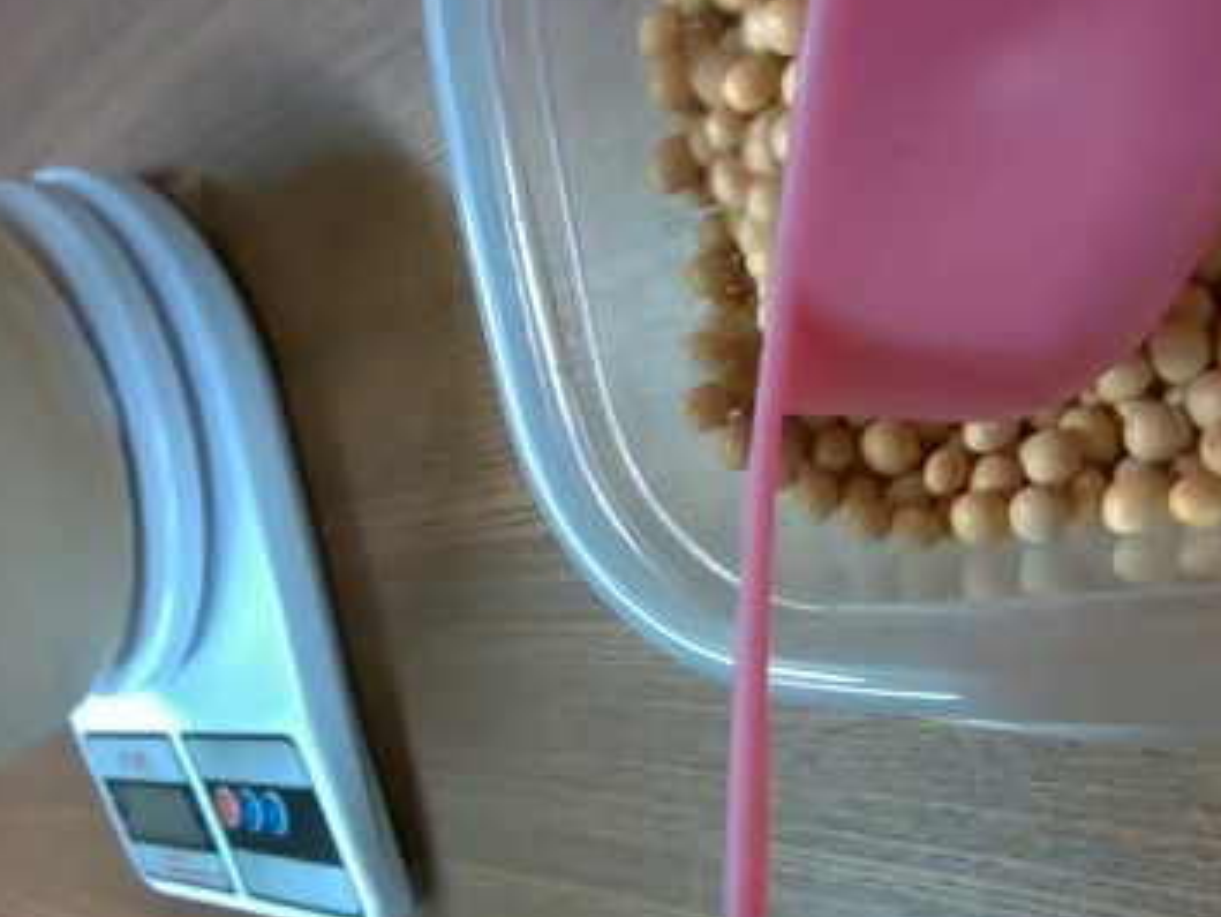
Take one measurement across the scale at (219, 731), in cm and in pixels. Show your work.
True size ≈ 21.2 cm
Edge pixels: (69, 172), (271, 916)
Size in the image = √((271 − 69)² + (916 − 172)²) = 771 px
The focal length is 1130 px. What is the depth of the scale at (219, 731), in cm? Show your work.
Distance = focal length × true size ÷ size in the image = 1130 × 21.2 ÷ 771 = 31.1 cm
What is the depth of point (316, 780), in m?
0.287
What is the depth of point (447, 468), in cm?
25.9
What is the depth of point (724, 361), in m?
0.137
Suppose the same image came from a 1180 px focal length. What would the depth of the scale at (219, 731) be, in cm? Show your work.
Distance = focal length × true size ÷ size in the image = 1180 × 21.2 ÷ 771 = 32.4 cm
